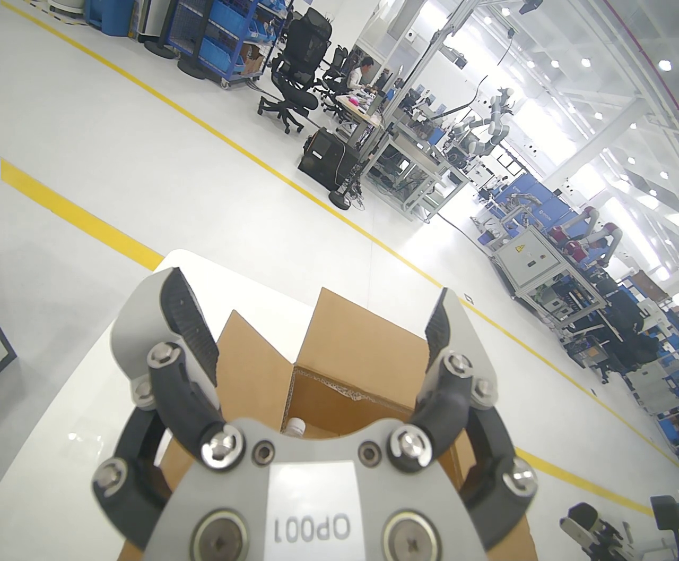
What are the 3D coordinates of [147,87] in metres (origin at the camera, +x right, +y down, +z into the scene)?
(-1.585, -1.713, 2.155)

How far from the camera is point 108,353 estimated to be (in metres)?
0.37

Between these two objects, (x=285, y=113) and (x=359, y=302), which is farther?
(x=285, y=113)

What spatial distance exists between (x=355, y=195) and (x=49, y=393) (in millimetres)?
3020

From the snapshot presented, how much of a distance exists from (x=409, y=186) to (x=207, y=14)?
336.7 centimetres

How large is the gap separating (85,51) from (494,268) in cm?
614.3

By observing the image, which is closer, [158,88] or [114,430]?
[114,430]

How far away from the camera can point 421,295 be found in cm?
248.5

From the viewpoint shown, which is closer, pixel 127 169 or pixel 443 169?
pixel 127 169

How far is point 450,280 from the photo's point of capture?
10.186 feet

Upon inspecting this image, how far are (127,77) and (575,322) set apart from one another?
23.005 feet

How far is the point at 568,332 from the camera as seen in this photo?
13.815ft

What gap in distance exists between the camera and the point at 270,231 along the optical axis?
1.86m

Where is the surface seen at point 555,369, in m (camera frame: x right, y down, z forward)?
(3.153, 1.240, 3.259)

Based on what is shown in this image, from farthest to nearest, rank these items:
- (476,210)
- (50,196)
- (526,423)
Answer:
(476,210)
(526,423)
(50,196)

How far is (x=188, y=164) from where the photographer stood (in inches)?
71.86

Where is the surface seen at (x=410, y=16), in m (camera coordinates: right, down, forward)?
(1.680, -5.016, 4.529)

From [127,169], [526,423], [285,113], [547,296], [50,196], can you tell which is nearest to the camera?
[50,196]

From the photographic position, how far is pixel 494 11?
4.38 meters

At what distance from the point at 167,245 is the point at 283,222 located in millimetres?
880

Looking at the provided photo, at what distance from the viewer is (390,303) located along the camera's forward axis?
211.9 centimetres

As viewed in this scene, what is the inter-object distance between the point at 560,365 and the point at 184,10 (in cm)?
650.1

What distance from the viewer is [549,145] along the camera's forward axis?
573.9 cm
